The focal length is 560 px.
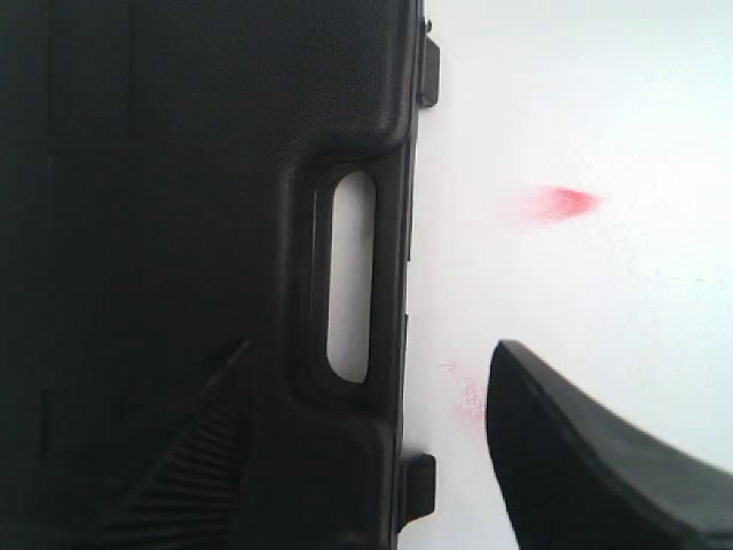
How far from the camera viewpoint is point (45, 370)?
24.4 centimetres

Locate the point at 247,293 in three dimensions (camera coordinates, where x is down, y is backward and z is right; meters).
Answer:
(0.016, -0.223, -0.046)

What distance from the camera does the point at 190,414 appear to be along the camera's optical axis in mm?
84

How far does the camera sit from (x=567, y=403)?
0.294ft

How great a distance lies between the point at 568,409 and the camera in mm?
87

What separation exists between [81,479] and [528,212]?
8.76 inches

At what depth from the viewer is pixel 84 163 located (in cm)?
23.6

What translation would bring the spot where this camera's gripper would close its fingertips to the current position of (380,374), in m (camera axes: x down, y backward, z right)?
(0.015, -0.108, 0.005)

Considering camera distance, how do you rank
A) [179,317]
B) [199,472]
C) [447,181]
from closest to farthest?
[199,472]
[179,317]
[447,181]

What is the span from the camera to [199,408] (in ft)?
0.281

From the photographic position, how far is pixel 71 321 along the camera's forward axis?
0.240 metres

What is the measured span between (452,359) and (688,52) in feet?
0.544

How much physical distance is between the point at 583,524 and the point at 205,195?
0.187 meters

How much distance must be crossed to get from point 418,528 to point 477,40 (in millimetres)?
229

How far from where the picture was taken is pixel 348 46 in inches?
8.26

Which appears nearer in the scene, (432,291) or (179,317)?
(179,317)

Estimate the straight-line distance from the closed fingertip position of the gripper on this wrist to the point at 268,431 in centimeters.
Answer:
11.7

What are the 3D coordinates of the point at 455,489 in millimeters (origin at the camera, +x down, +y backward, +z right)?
(112, -267, 42)

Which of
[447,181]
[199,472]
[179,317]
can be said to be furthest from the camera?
[447,181]

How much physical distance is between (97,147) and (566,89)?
0.201 m

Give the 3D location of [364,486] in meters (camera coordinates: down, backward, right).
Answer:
(0.089, -0.217, 0.000)

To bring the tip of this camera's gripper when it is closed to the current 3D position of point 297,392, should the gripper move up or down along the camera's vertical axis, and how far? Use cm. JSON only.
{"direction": "down", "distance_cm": 2.2}

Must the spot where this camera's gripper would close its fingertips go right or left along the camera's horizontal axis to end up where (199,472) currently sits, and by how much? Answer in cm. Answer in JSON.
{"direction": "left", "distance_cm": 2.6}

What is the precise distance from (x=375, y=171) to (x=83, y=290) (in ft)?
0.433

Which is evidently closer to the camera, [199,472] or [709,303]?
[199,472]

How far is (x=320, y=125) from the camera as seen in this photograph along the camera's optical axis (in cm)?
21.4
